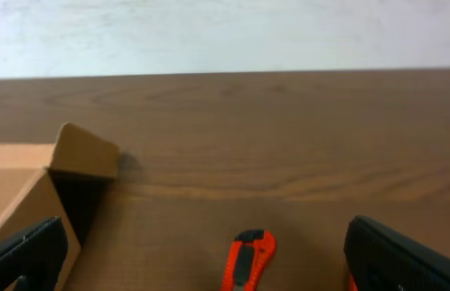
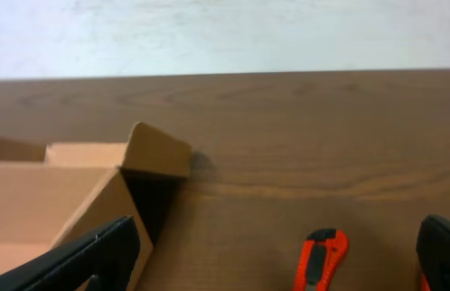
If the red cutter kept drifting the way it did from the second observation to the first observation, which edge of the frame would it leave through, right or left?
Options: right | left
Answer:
left
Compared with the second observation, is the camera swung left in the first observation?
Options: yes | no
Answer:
no
